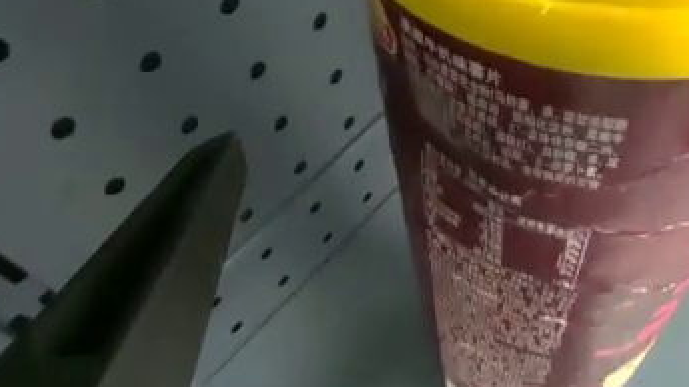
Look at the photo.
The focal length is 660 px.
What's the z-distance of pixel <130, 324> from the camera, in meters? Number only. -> 0.085
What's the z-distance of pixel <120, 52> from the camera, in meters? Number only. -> 0.171
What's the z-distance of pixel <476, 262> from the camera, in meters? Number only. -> 0.105
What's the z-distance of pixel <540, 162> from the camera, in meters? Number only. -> 0.076
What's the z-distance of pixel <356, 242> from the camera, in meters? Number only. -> 0.287
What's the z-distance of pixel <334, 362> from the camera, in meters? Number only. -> 0.259
